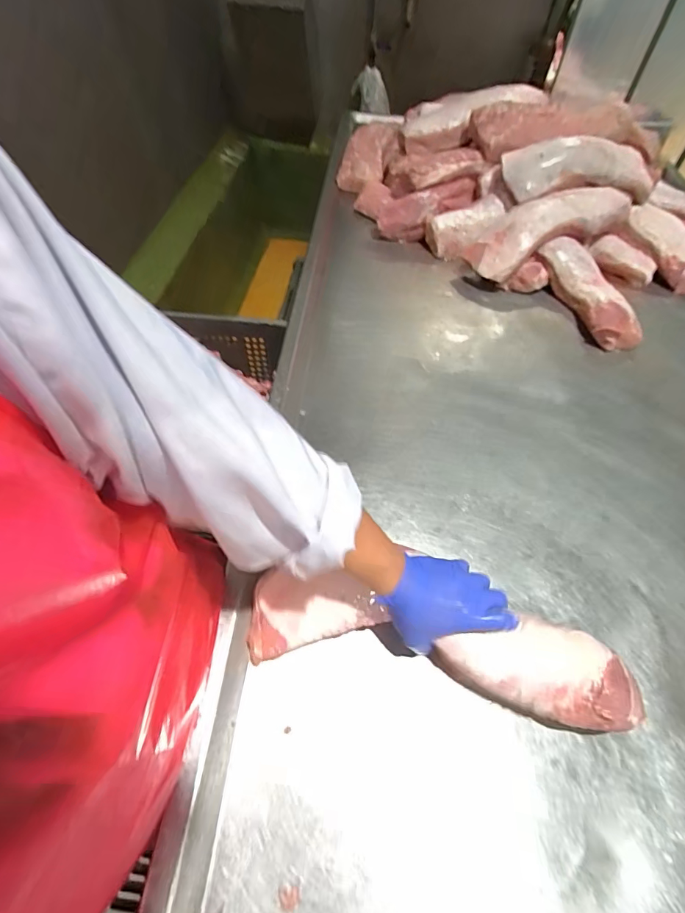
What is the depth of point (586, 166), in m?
0.975
